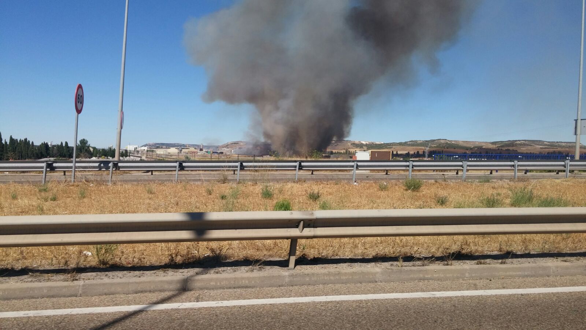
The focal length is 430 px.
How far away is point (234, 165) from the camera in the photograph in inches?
562

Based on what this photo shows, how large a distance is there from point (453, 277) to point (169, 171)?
1282 centimetres

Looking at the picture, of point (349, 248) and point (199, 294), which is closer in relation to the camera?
point (199, 294)

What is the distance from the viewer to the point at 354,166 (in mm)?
14180

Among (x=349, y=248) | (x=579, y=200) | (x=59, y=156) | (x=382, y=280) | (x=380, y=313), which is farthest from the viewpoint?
(x=59, y=156)

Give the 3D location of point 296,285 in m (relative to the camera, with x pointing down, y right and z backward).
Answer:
(1.06, 0.03, -3.80)

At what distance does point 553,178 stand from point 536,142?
56041 mm

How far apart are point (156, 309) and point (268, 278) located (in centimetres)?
97

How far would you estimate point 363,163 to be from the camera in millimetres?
14977

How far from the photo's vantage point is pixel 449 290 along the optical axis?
3.71m

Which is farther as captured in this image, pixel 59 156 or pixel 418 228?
pixel 59 156

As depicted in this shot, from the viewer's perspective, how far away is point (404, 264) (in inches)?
165

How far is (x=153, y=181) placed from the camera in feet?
41.5

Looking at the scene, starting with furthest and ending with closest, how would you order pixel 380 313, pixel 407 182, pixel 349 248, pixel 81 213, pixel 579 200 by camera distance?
pixel 407 182 → pixel 579 200 → pixel 81 213 → pixel 349 248 → pixel 380 313

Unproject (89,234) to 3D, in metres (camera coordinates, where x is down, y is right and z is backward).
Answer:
(0.58, -1.72, -3.65)

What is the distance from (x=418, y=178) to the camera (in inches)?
635

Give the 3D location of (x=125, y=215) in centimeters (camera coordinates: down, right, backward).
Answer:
(43, -141, -366)

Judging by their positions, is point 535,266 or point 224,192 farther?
point 224,192

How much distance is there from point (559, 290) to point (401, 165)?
11679 mm

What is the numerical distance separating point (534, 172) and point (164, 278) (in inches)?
917

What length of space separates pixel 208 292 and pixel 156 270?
2.23 ft

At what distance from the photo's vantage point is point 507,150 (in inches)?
1503

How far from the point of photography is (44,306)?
10.7ft
